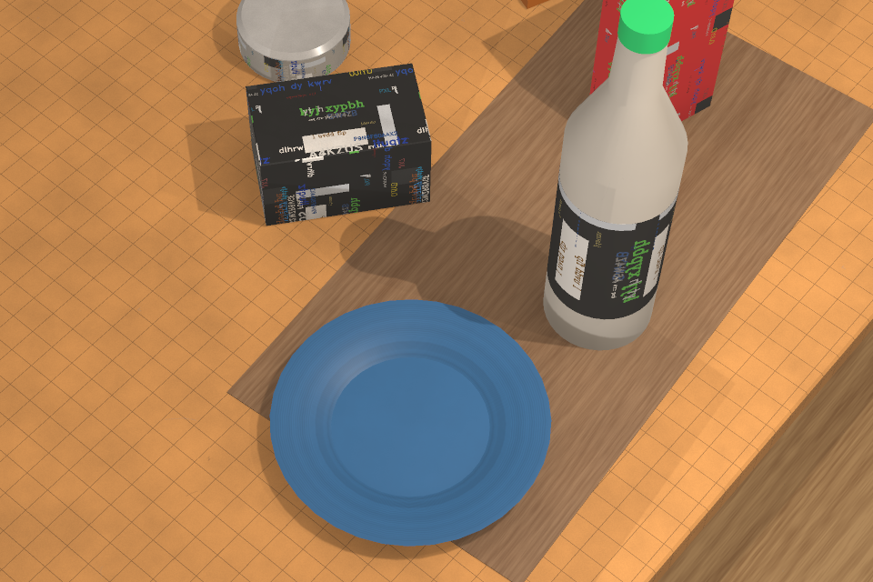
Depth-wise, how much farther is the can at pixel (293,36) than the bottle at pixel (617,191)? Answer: By about 0.26 meters.
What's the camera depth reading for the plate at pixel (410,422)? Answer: 1.24 meters or so.
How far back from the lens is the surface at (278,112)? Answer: Looks like 1.29 meters.
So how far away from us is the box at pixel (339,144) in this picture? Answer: I'd say 1.28 meters.
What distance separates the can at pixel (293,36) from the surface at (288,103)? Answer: Somewhere around 0.10 meters.
